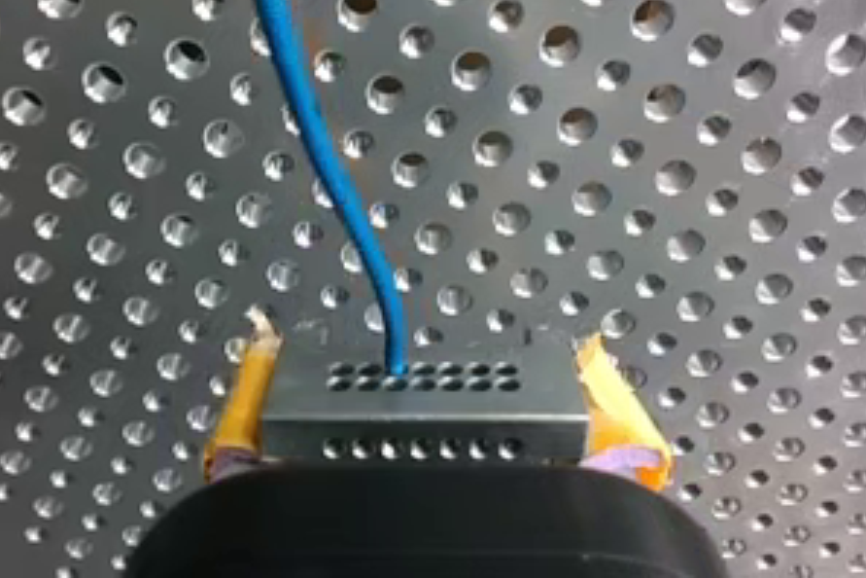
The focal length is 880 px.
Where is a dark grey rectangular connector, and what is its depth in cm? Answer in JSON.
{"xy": [491, 410], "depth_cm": 11.1}
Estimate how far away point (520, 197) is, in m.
0.215
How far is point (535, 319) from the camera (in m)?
0.235
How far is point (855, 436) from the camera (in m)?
0.263
